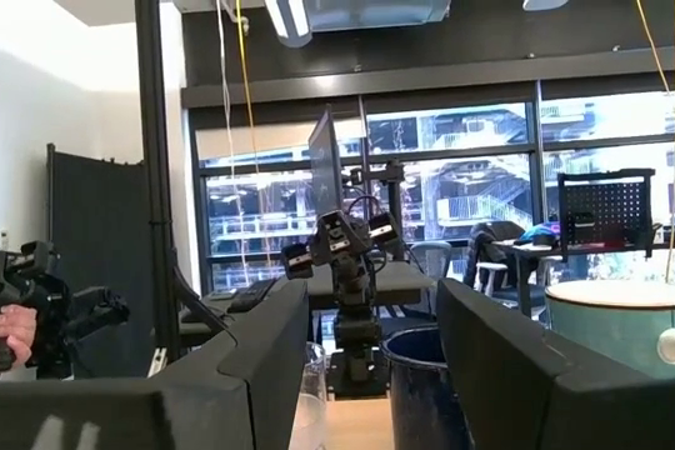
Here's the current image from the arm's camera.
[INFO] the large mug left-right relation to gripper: right
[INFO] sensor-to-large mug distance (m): 0.254
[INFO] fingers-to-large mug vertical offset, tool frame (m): 0.090 down
